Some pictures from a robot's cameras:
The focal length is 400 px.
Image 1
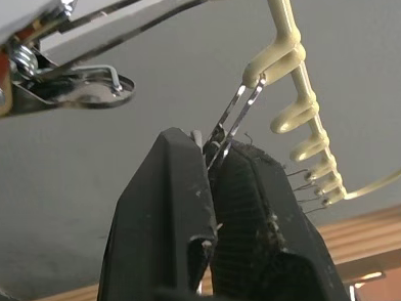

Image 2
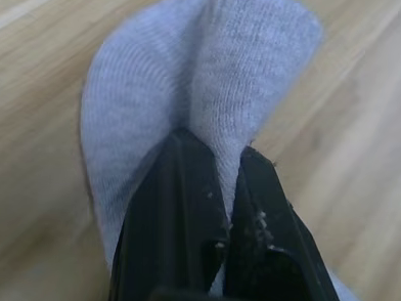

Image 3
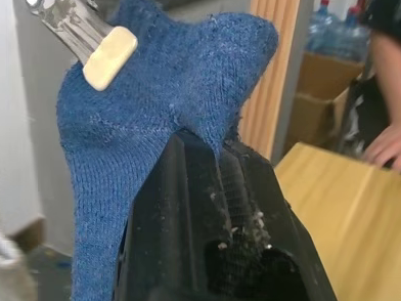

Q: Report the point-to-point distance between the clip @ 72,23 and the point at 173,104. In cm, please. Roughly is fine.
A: approx. 4 centimetres
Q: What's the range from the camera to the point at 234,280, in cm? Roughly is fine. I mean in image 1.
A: approx. 7 centimetres
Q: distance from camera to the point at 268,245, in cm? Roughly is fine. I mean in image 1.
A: approx. 7 centimetres
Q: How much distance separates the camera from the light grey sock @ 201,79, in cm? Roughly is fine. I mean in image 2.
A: approx. 9 centimetres
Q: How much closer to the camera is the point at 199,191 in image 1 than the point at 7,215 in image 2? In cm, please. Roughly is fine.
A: 3 centimetres
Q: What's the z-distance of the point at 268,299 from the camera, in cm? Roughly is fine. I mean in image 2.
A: approx. 7 centimetres
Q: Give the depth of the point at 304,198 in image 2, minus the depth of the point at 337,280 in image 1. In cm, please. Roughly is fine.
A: 6 centimetres
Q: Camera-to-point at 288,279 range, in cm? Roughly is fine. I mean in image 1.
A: approx. 7 centimetres
